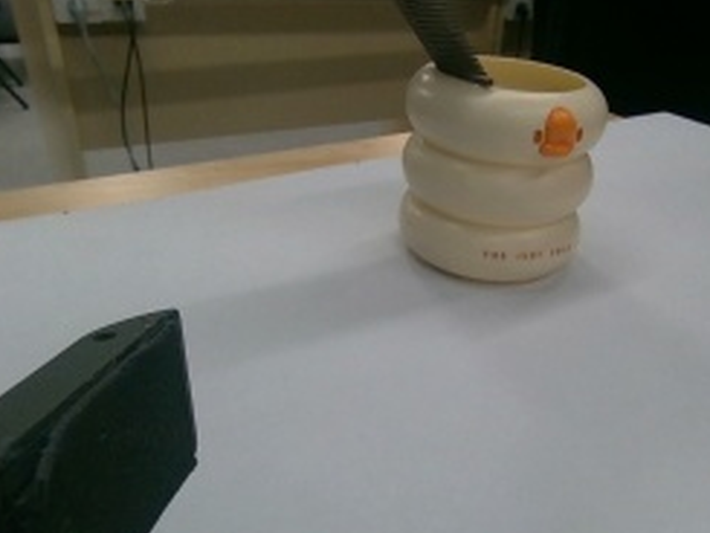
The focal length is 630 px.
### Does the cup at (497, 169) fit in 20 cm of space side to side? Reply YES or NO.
YES

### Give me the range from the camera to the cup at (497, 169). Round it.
30 cm

